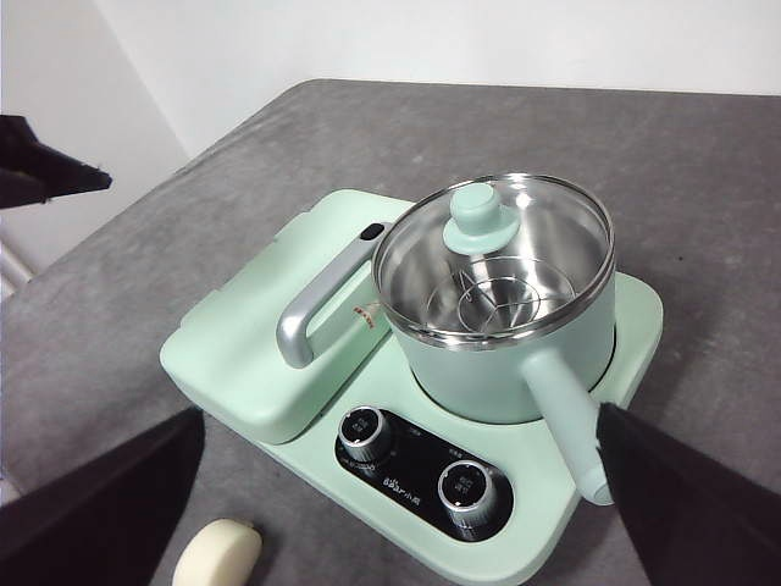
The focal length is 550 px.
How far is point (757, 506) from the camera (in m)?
0.079
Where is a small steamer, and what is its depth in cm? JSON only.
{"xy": [494, 294], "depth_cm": 38.3}
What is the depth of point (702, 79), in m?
0.658
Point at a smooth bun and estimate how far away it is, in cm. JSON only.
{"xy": [221, 556], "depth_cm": 37.6}
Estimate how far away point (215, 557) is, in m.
0.374
